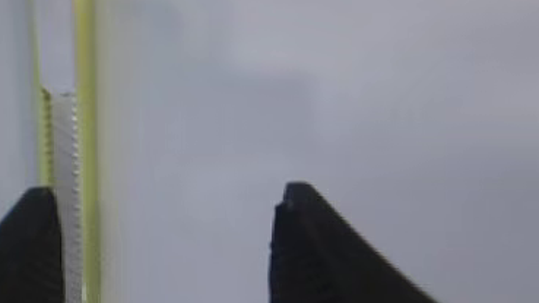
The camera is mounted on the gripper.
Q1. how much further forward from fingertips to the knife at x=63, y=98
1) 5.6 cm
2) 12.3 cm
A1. 1

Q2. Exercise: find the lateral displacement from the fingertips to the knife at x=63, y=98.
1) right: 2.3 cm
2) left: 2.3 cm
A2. 2

